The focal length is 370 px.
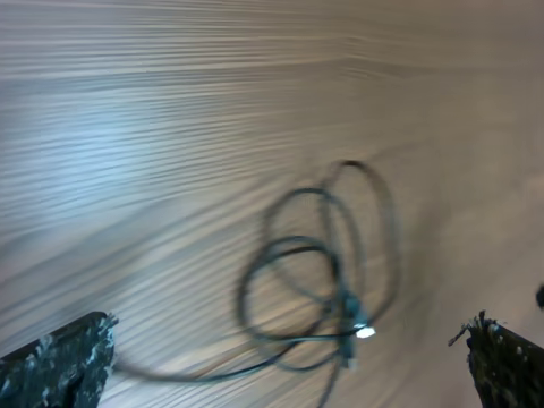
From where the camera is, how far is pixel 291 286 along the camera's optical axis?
34.6 cm

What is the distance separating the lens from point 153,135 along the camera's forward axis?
275 mm

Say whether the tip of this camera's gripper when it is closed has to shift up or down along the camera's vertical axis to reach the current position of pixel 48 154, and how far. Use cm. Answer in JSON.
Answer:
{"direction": "up", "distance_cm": 6.5}

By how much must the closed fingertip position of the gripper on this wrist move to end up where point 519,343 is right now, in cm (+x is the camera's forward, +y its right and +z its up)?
(-2.2, 4.7, 0.5)

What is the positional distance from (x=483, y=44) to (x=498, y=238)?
0.998 feet

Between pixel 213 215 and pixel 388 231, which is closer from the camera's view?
pixel 213 215

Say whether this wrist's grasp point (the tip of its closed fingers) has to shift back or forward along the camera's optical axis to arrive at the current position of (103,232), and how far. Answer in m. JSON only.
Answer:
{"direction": "forward", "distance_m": 0.163}

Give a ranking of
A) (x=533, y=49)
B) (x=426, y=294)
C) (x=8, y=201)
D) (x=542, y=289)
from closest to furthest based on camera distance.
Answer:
(x=8, y=201) < (x=542, y=289) < (x=426, y=294) < (x=533, y=49)

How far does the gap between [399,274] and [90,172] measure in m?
0.35

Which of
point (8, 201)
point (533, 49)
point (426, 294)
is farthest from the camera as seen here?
point (533, 49)

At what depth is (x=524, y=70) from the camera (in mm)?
617

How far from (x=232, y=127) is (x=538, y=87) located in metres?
0.65

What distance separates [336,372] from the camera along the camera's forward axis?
381 millimetres

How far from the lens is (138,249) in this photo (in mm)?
271

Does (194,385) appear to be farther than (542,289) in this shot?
No

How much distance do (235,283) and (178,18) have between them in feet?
0.70

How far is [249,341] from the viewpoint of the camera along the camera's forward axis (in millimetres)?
322

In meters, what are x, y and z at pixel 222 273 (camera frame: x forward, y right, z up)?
(0.307, -0.040, -0.057)

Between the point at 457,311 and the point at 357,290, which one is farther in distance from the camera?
the point at 457,311

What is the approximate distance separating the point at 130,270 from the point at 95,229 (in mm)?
37

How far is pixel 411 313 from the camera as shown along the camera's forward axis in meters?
0.45

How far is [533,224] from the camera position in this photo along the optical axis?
25.59 inches

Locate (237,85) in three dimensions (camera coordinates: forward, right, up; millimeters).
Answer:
(311, -28, 99)

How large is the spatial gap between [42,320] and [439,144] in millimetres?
462

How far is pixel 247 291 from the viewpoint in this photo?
1.052 ft

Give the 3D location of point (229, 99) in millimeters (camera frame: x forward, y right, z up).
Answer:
(307, -35, 87)

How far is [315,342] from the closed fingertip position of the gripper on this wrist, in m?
0.29
